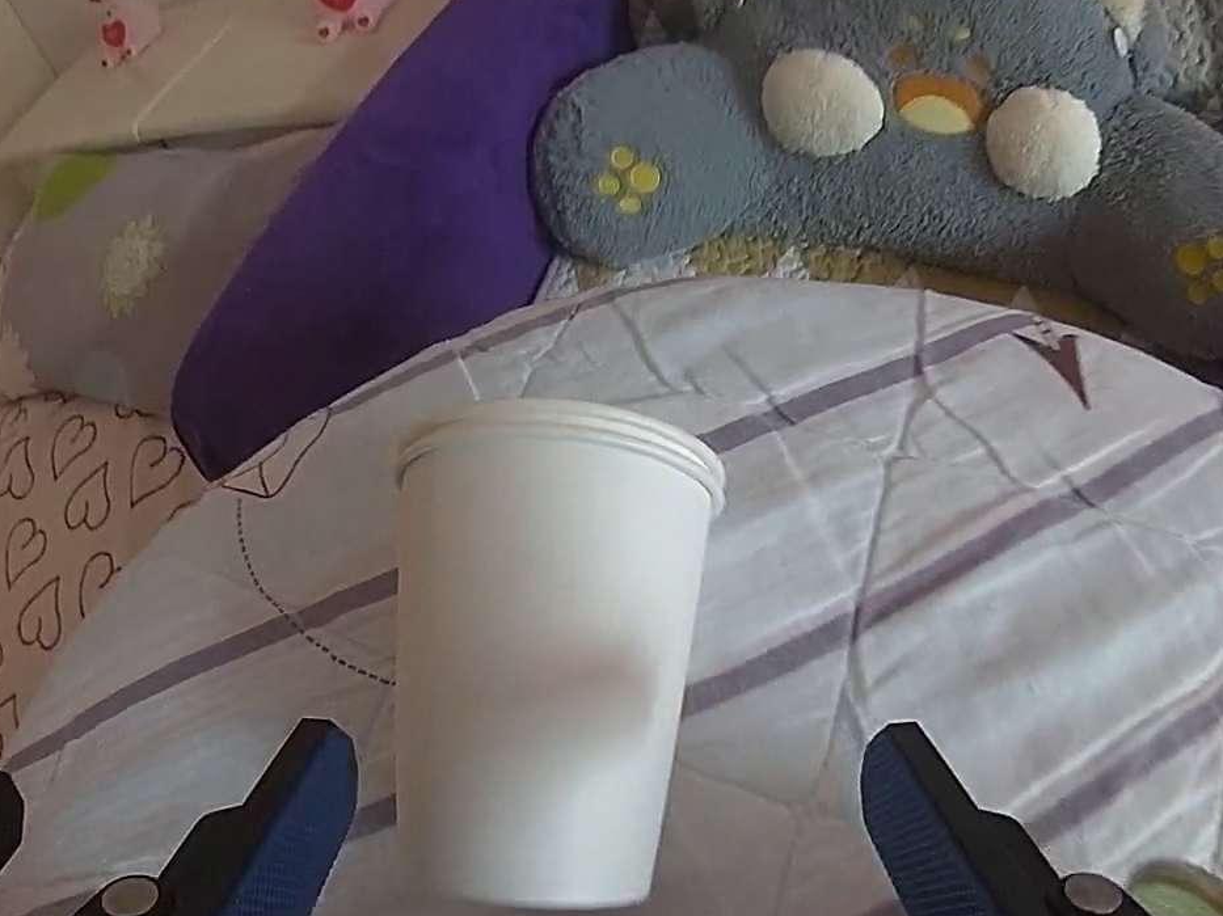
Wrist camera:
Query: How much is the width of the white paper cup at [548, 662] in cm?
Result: 5.8
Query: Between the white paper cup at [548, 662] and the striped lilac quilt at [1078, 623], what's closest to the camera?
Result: white paper cup
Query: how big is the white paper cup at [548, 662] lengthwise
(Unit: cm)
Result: 9.3
